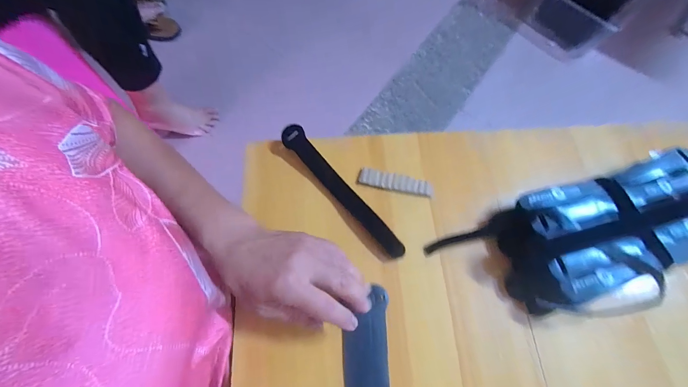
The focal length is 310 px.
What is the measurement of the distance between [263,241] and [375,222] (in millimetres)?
131

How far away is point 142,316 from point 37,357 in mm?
47

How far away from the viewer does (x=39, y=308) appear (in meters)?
0.159

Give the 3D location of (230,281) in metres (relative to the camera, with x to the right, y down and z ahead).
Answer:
(-0.093, 0.072, 0.258)

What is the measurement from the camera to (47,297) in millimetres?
162

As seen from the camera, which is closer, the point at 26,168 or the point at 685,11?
the point at 26,168

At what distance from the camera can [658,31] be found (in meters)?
1.158

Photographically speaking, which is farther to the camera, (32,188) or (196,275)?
(196,275)

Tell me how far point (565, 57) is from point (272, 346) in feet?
4.314

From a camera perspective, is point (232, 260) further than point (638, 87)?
No

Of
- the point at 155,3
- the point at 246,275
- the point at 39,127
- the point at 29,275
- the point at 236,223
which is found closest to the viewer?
the point at 29,275

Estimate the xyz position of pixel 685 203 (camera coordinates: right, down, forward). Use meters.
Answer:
(0.349, 0.010, 0.321)

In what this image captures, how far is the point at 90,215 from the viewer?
184mm

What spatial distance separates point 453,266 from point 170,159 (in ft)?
1.017

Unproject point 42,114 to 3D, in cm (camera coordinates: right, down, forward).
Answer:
(-18.1, -4.7, 18.9)

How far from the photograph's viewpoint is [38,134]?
0.190m

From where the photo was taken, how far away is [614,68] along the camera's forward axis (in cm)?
113.2

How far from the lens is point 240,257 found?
0.263 metres

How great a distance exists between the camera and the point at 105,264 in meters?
0.182

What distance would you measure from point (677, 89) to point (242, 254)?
1.741 metres

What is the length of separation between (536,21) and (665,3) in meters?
0.472

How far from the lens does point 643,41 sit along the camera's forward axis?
3.910ft

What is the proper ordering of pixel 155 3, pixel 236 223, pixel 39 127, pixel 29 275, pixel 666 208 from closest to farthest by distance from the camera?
pixel 29 275
pixel 39 127
pixel 236 223
pixel 666 208
pixel 155 3
